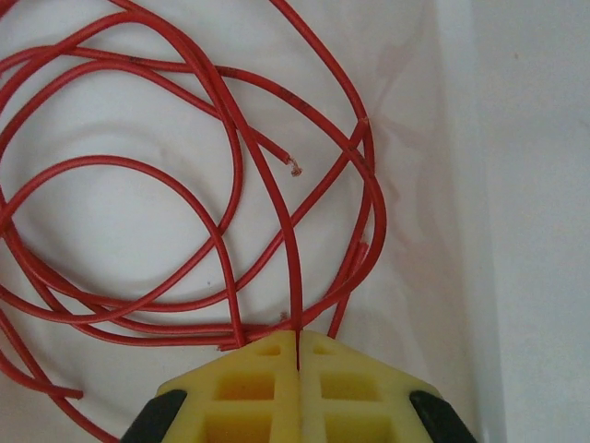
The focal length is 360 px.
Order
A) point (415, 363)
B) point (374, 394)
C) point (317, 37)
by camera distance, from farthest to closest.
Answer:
point (415, 363) → point (317, 37) → point (374, 394)

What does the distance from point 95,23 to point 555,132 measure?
0.155m

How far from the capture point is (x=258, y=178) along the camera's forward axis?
12.4 centimetres

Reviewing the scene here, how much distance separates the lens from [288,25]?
115 mm

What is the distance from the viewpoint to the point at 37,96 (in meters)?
0.121

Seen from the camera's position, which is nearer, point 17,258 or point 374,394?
point 374,394

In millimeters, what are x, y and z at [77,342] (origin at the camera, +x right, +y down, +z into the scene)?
(-83, 47, 139)

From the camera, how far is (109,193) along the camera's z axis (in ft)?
0.424

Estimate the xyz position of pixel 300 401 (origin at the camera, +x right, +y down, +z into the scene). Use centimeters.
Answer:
(0.1, 3.0, 6.1)

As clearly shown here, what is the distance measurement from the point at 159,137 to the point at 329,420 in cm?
10.5

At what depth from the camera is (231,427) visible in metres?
0.060

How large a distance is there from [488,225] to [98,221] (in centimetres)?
13.8

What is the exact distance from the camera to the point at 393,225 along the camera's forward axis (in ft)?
0.413

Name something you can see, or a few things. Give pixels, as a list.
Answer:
- red cable [293, 268]

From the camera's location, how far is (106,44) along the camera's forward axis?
12.1 cm

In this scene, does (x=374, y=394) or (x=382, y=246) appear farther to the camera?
(x=382, y=246)

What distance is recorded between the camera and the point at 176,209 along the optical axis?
0.422ft

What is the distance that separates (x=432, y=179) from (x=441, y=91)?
29mm
